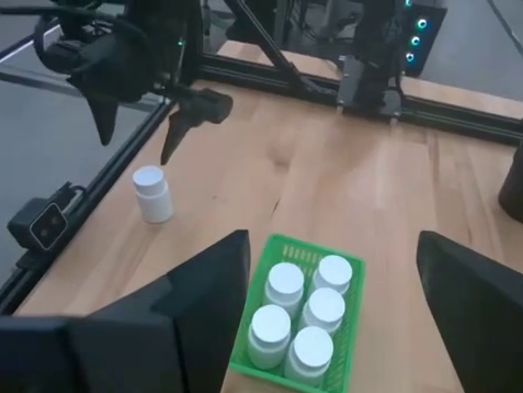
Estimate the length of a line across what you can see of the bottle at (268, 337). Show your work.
Actual size ≈ 3.8 cm
Opposite edges: (248, 337), (290, 337)
Apparent size = 290 - 248 = 42 px
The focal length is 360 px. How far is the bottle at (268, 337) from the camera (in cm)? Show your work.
Distance from the camera = focal length × actual size / apparent size = 360 × 3.8 / 42 = 32.6 cm
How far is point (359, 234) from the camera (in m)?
0.502
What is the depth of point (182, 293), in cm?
6.8
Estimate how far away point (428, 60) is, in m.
2.895
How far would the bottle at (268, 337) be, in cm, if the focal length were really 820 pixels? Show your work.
Distance from the camera = focal length × actual size / apparent size = 820 × 3.8 / 42 = 74.2 cm
